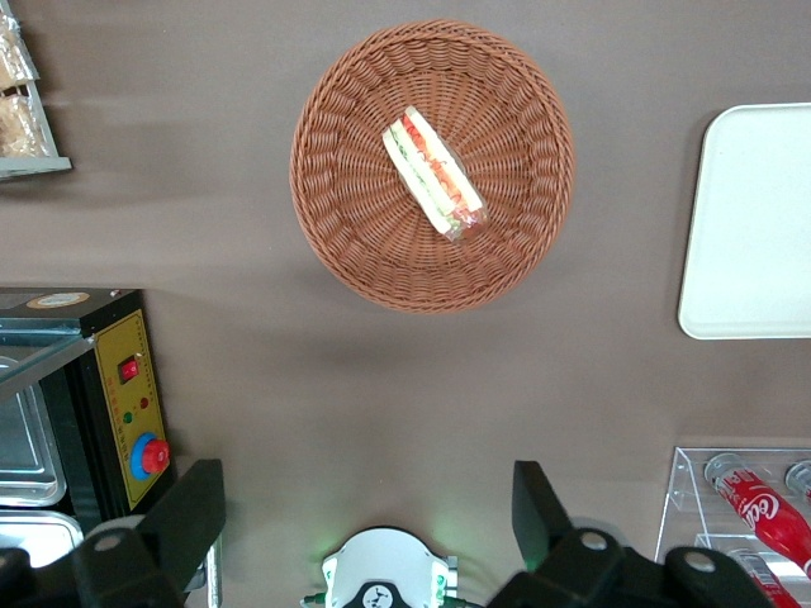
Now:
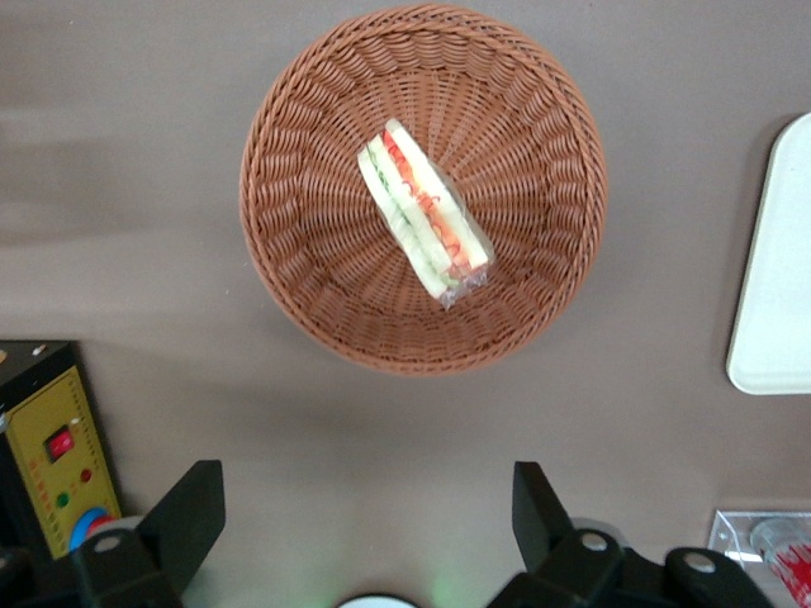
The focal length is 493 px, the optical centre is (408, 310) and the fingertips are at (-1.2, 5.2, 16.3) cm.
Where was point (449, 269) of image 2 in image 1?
[453, 212]
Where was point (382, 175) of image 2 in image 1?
[401, 148]
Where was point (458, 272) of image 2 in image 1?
[459, 215]
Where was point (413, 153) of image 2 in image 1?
[426, 131]
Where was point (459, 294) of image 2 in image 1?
[460, 231]
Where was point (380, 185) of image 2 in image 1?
[400, 155]
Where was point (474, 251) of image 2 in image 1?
[472, 199]
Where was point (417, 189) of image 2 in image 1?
[429, 156]
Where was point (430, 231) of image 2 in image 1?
[438, 186]
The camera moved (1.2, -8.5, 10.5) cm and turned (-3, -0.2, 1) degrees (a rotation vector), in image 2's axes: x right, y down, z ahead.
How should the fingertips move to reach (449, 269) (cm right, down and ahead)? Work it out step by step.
Match in image 1: (453, 212)
Lens distortion: small
Without the rotation = (453, 212) rotated by (3, 0.2, -1) degrees = (453, 184)
Disparity in y = 184 - 269 = -85 px
Pixels from centre = 184 - 310 = -126 px
Depth = (focal length * move down - pixels from centre * move ahead) / disparity = (493 * (-8.5) - (-126) * 10.5) / (-85) = (-4190.5 - (-1323)) / (-85) = -2867.5 / (-85) = 33.7 cm
Right of the camera = (x - centre x) * depth / focal length = (449 - 408) * 33.7 / 493 = 2.8 cm
Down from the camera = (y - centre y) * depth / focal length = (269 - 310) * 33.7 / 493 = -2.8 cm
Offset = (right, down, depth) - fingertips = (2.8, -2.8, 33.7) - (-1.2, 5.2, 16.3) = (4.0, -8.0, 17.4) cm
Between the fingers? no
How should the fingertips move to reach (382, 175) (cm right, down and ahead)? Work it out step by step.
Match in image 1: (401, 148)
Lens distortion: small
Without the rotation = (401, 148) rotated by (3, 0.2, -1) degrees = (399, 119)
Disparity in y = 119 - 175 = -56 px
Pixels from centre = 119 - 310 = -191 px
Depth = (focal length * move down - pixels from centre * move ahead) / disparity = (493 * (-8.5) - (-191) * 10.5) / (-56) = (-4190.5 - (-2005.5)) / (-56) = -2185 / (-56) = 39.0 cm
Right of the camera = (x - centre x) * depth / focal length = (382 - 408) * 39.0 / 493 = -2.1 cm
Down from the camera = (y - centre y) * depth / focal length = (175 - 310) * 39.0 / 493 = -10.7 cm
Offset = (right, down, depth) - fingertips = (-2.1, -10.7, 39.0) - (-1.2, 5.2, 16.3) = (-0.9, -15.9, 22.7) cm
Between the fingers? no
